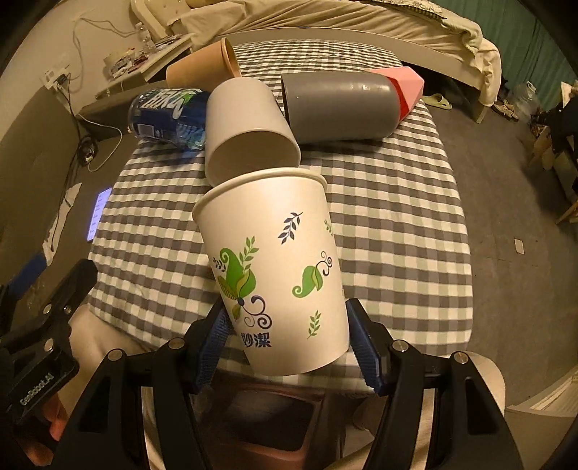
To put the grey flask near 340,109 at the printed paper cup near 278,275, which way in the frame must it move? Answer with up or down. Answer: down
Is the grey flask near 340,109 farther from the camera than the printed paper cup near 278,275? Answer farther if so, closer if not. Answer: farther
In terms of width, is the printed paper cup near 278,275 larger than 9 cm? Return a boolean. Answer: false
